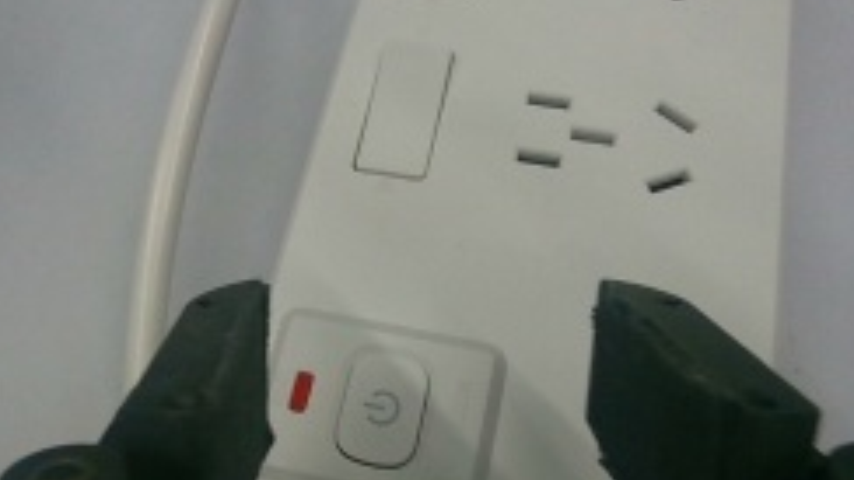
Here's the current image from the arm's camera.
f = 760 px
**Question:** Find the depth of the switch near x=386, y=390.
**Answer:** 12.3 centimeters, roughly.

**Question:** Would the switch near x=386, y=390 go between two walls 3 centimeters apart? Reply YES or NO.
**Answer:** YES

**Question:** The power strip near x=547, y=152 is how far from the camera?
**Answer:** 13.9 centimeters, roughly.

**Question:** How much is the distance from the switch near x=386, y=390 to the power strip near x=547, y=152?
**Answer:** Around 5.4 centimeters.

